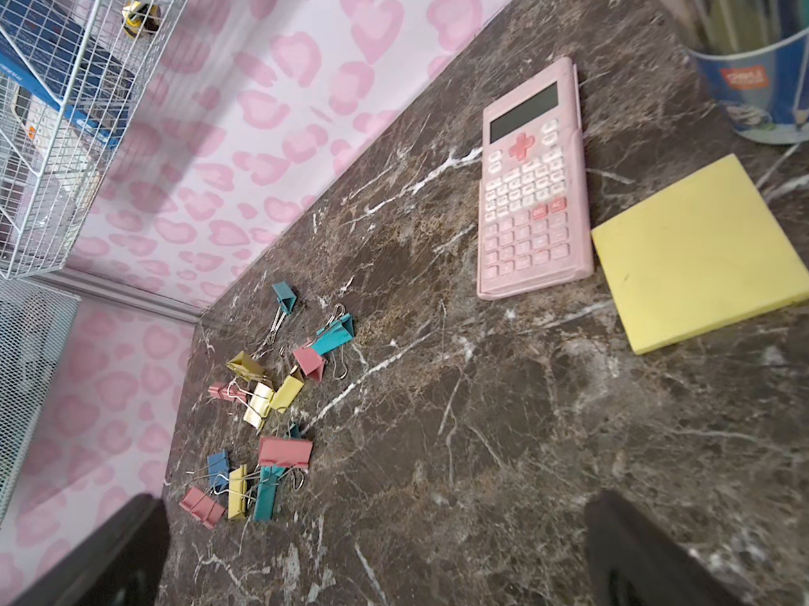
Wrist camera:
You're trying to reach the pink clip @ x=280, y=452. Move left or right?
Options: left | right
left
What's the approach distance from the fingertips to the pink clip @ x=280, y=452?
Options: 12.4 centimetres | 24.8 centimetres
24.8 centimetres
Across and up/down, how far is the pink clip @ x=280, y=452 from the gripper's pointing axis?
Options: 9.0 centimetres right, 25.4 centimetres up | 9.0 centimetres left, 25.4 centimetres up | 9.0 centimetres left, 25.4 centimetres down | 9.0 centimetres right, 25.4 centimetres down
9.0 centimetres left, 25.4 centimetres down
